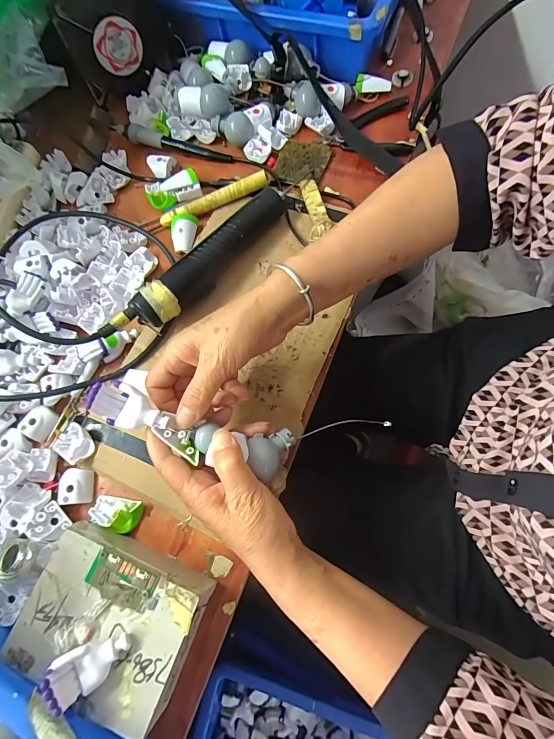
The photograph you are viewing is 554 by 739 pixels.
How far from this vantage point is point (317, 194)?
0.42 m

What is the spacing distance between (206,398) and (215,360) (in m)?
0.03

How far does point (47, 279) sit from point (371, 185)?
0.38m

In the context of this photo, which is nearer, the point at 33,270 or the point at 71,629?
the point at 71,629

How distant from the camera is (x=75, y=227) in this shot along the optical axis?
42.0 centimetres

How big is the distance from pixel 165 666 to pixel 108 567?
0.254 feet

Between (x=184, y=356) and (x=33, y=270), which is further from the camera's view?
(x=33, y=270)

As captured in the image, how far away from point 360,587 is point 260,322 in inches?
8.57

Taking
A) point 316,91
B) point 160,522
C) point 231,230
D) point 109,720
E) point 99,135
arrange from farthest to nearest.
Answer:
point 99,135, point 316,91, point 231,230, point 160,522, point 109,720

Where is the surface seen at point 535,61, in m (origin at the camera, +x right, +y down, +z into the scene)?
(0.418, -0.497, 0.584)

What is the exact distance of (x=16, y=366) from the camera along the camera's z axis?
1.213 feet

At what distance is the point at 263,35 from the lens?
438 mm

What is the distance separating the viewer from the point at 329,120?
1.456 ft

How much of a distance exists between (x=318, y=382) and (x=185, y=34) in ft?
1.67

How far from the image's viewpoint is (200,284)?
1.223 feet

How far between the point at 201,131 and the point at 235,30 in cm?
13.2

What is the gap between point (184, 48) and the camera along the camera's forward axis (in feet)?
1.64

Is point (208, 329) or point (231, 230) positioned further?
point (231, 230)

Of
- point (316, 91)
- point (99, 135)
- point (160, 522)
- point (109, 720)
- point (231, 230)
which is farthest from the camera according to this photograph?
point (99, 135)

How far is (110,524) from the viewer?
0.32 meters

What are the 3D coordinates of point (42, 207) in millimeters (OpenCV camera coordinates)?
(-293, -202, 451)

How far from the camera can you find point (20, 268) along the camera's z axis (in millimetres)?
390

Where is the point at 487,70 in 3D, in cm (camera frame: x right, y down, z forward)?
(34.2, -48.5, 58.6)
